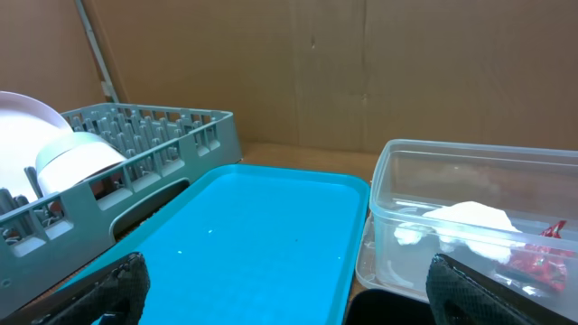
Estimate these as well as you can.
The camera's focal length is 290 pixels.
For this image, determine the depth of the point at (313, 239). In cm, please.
It's roughly 38.7cm from the lens.
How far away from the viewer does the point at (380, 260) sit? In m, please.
Estimated at 0.326m.
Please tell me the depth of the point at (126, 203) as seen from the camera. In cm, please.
It's about 44.1cm away.
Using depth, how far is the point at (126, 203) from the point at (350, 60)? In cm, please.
The distance is about 46.6cm.
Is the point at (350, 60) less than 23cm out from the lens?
Nope.
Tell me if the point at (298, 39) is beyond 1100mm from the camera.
Nope.
